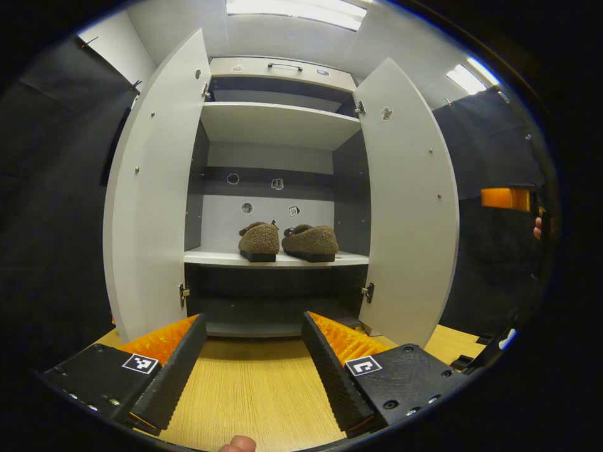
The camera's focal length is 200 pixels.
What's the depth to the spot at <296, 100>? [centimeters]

57.6 centimetres.

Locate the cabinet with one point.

<276, 122>

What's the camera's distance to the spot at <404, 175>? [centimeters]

36.6 centimetres.

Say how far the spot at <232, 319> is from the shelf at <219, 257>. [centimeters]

22.9 centimetres.

